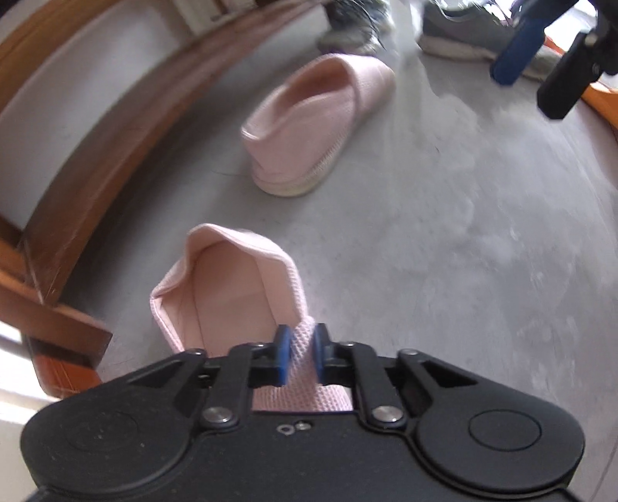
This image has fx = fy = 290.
<question>Can you tell how far pixel (394,229) is from the camera? Report lengths in cm. Round it. Write numbers in words.</question>
<answer>twenty-three centimetres</answer>
<question>Need depth of pixel (396,397) from the camera. Report lengths in cm. Round it. Write numbers in words.</question>
<answer>seven centimetres</answer>
<question>farther from camera: pixel (490,357) than pixel (226,393)? Write 1 for yes and 0 for no.</question>
<answer>1</answer>
<question>Tell me the distance from the viewpoint to pixel (150,257). Report lengths in cm. Round it. Write numbers in words.</question>
<answer>thirty centimetres</answer>
<question>From this vantage point, how far off is pixel (230,189)? Report lengths in cm. Round it. Write numbers in words.</question>
<answer>thirty centimetres</answer>
<question>Quick one: depth of pixel (343,154)? Report lengths in cm. Round it. Write numbers in words.</question>
<answer>twenty-seven centimetres</answer>
<question>What distance is there between pixel (394,229) and pixel (230,189)? Report lengths in cm. Round it. Write numbers in words.</question>
<answer>eighteen centimetres</answer>
